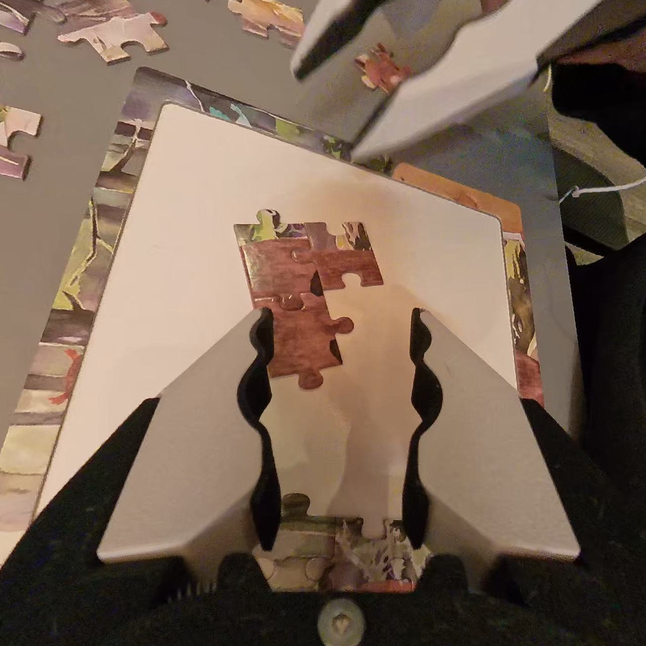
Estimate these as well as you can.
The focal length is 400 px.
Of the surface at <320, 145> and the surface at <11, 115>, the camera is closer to the surface at <11, 115>.
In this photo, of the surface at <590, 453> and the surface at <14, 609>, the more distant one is the surface at <590, 453>.
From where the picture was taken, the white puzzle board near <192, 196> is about 177 millimeters away.
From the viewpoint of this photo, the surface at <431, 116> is 139 millimeters away.
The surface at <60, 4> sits 194 millimeters from the camera.
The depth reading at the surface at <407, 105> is 137 millimeters.
